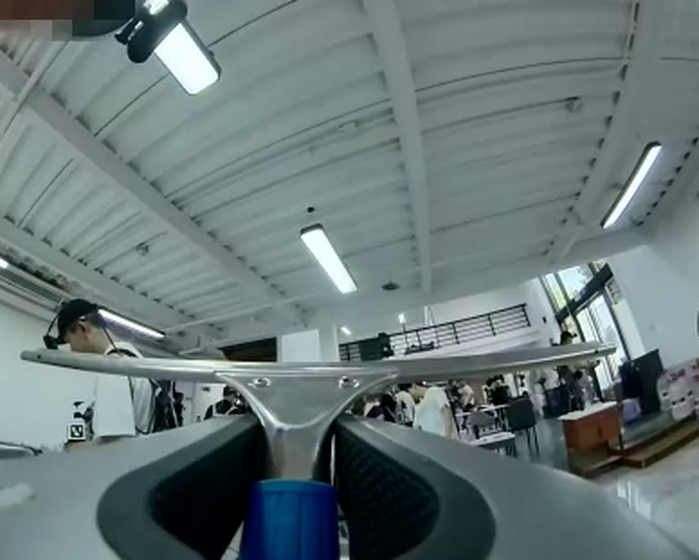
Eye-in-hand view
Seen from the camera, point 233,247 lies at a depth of 102.8 inches.
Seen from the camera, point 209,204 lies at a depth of 80.8 inches.
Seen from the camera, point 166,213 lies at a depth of 74.4 inches.
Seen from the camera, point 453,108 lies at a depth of 65.7 inches.
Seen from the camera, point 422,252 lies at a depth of 112.8 inches.
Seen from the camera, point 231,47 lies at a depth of 43.5 inches.
